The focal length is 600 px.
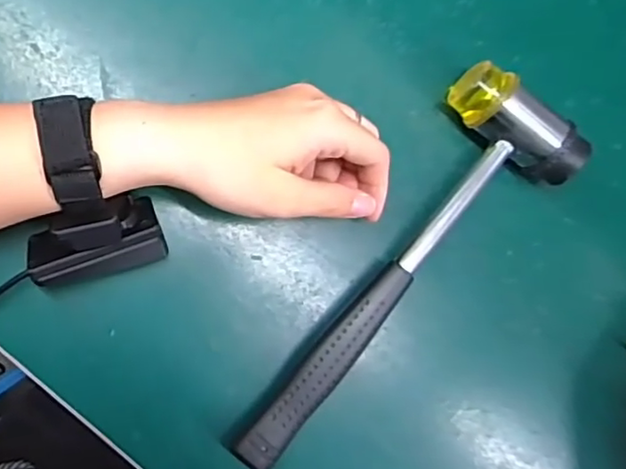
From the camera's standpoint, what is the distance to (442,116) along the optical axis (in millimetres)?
374

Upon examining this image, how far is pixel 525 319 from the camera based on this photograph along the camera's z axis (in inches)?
15.35

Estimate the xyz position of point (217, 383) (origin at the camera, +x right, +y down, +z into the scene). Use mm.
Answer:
(-55, 83, 340)

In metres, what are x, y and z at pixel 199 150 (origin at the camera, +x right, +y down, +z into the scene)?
(-0.055, -0.040, 0.283)

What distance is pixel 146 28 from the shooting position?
0.334 meters

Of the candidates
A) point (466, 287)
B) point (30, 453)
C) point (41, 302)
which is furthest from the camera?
point (30, 453)

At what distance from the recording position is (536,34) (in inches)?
15.46

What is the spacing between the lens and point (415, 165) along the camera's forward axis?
371mm

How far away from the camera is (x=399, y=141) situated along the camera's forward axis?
371 millimetres

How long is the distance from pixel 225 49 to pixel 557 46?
20.5cm

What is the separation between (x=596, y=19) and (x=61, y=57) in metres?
0.324

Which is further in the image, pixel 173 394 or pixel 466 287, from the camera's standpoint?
pixel 466 287

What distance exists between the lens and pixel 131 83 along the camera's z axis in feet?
1.082

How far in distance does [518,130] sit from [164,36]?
0.205 metres

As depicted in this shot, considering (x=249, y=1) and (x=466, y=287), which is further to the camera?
(x=466, y=287)

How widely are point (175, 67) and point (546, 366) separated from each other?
0.281 m

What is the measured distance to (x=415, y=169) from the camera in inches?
14.64

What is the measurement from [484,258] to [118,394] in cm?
22.8

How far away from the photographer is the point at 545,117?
358 mm

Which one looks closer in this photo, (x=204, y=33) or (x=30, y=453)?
(x=204, y=33)

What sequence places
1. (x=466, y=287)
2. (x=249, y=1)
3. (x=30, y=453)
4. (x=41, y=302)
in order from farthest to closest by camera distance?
1. (x=30, y=453)
2. (x=466, y=287)
3. (x=249, y=1)
4. (x=41, y=302)

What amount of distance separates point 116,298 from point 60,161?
0.312ft

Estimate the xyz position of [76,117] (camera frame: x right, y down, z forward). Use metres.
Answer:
(-0.111, -0.055, 0.265)
